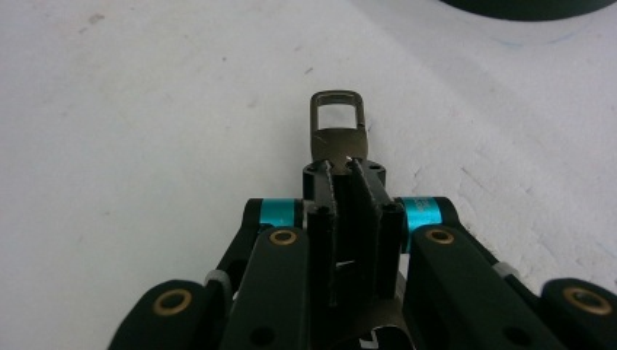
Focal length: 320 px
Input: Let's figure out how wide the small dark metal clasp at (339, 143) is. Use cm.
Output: 1.8 cm
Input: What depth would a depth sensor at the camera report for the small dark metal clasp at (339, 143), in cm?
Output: 11.0 cm
